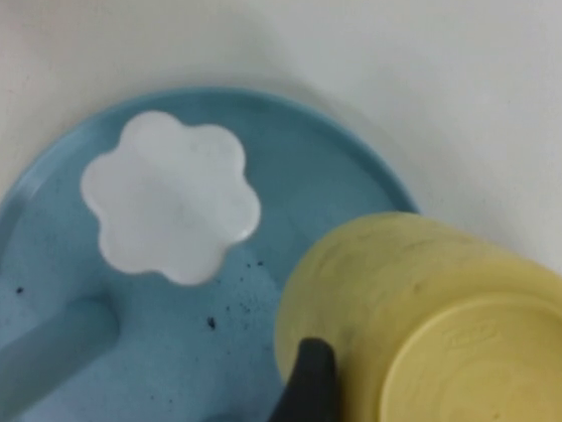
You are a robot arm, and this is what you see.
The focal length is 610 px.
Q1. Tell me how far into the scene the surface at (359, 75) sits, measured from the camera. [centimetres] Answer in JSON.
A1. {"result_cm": 27.5}

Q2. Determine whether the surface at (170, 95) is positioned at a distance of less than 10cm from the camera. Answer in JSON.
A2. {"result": false}

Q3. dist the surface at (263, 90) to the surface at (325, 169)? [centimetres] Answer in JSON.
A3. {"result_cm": 4.5}

